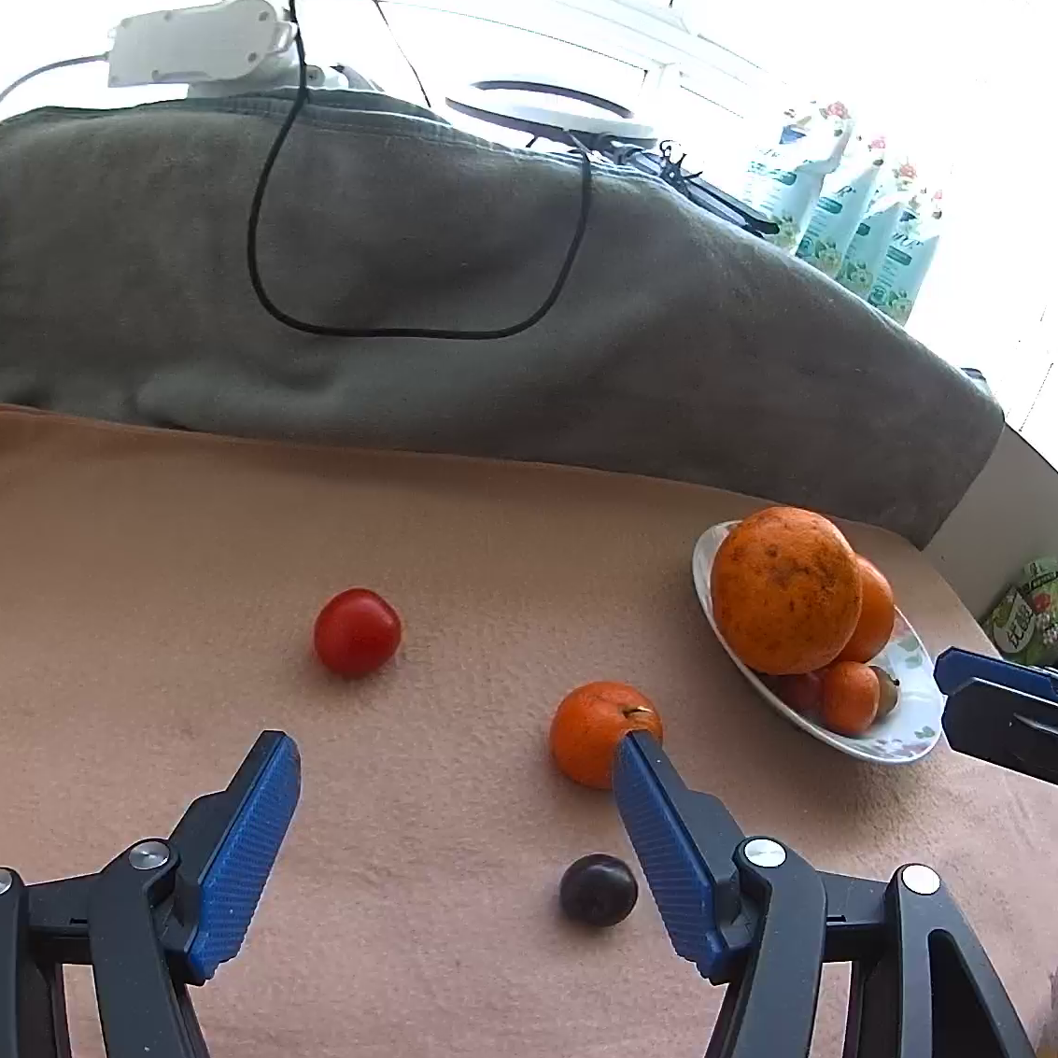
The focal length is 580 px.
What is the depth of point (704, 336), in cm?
27.9
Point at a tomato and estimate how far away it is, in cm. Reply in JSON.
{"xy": [357, 631], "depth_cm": 20.4}
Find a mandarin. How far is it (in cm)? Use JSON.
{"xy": [598, 734], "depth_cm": 18.6}
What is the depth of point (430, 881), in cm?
16.0
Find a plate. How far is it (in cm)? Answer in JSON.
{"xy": [907, 715], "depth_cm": 23.7}
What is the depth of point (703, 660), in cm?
26.2
